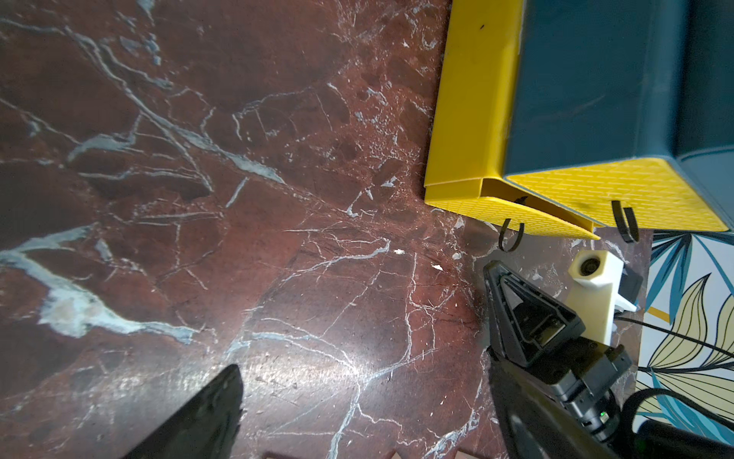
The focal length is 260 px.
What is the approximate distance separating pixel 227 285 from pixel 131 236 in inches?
2.14

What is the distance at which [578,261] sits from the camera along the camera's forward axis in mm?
265

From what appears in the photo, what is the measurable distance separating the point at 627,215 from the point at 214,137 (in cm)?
27.9

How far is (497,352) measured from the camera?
0.244 meters

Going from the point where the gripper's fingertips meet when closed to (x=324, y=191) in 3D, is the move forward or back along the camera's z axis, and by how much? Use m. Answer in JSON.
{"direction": "forward", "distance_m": 0.096}

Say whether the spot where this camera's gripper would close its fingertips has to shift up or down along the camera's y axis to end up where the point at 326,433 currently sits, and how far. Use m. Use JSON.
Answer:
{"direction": "down", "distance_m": 0.100}

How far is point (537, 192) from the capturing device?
0.590ft

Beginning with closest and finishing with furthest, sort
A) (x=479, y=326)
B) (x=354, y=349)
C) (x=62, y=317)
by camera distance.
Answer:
(x=62, y=317) → (x=354, y=349) → (x=479, y=326)

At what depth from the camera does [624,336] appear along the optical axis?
515 millimetres

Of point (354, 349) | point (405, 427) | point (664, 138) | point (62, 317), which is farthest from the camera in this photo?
point (405, 427)

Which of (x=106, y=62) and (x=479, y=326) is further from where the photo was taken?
(x=479, y=326)

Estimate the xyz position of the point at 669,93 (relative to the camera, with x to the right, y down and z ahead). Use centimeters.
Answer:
(12.4, -5.2, 10.5)

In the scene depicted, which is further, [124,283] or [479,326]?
[479,326]

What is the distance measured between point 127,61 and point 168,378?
0.166 meters

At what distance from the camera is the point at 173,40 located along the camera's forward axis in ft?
0.472

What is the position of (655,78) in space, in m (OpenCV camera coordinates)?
(0.121, -0.059, 0.107)

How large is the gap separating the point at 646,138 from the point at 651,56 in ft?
0.112

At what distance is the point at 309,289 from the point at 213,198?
0.280 feet

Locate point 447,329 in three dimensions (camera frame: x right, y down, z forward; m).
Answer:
(0.083, 0.096, 0.261)

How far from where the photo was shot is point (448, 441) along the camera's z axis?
26.9 centimetres

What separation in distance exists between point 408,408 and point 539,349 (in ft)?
0.410

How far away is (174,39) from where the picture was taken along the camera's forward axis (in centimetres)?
14.4

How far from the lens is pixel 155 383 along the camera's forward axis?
0.481ft

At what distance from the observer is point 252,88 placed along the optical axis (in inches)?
6.48

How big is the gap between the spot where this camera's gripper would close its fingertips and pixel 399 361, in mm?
154

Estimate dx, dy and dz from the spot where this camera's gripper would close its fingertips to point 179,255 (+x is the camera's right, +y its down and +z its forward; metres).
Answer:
(-0.109, -0.036, 0.054)

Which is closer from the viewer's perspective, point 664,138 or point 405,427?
point 664,138
